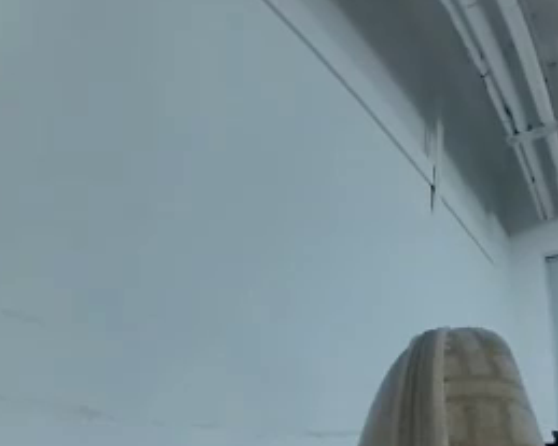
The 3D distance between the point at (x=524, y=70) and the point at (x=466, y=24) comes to 14.5 inches.
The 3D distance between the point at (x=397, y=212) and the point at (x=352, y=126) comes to 13.0 inches.
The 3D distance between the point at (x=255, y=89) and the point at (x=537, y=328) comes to 81.9 inches.
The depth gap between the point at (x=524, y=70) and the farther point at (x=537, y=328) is 11.8 inches.
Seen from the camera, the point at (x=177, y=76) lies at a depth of 29.1 inches.
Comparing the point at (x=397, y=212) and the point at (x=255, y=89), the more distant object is the point at (x=397, y=212).
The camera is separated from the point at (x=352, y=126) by 43.1 inches.
